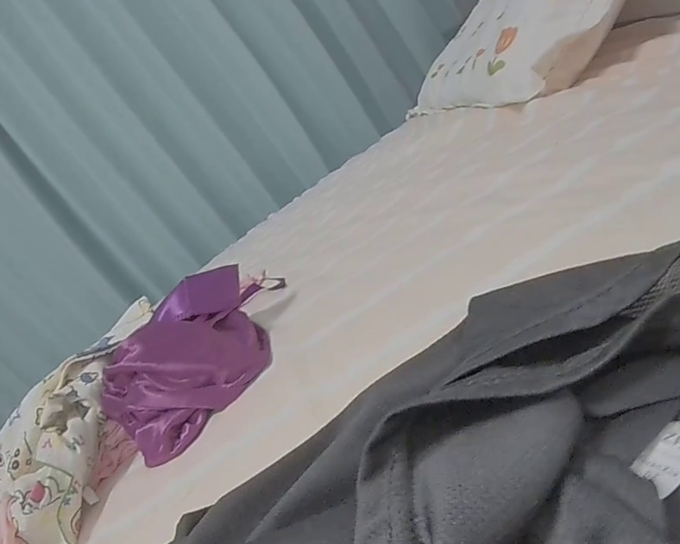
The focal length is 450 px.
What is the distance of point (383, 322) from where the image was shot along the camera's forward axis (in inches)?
11.57

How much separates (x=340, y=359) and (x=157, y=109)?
1.485 metres

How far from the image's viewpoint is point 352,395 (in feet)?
0.801

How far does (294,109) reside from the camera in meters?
1.515

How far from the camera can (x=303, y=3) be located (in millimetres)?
1417

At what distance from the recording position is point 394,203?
1.781 ft

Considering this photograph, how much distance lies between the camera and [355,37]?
146.8cm

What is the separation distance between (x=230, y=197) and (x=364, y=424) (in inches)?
60.32

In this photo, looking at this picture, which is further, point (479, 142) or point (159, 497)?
point (479, 142)

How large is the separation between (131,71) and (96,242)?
0.615 metres

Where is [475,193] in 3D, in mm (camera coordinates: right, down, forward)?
(120, -74, 400)

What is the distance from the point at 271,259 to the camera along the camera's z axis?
0.703 m

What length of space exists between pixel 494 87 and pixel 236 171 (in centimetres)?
110.8

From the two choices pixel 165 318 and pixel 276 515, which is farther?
pixel 165 318

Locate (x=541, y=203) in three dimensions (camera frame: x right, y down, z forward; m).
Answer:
(0.141, -0.054, 0.306)

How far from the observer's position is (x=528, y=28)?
0.578m

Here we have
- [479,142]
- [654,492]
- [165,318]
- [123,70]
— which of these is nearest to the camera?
[654,492]

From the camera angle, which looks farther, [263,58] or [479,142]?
[263,58]

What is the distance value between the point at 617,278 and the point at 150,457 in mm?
355

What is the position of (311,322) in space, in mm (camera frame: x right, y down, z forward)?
(-24, 42, 377)

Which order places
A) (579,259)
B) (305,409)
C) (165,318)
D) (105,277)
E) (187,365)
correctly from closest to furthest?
(579,259)
(305,409)
(187,365)
(165,318)
(105,277)

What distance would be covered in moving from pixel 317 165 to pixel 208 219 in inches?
16.64

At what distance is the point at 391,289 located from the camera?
1.097 feet
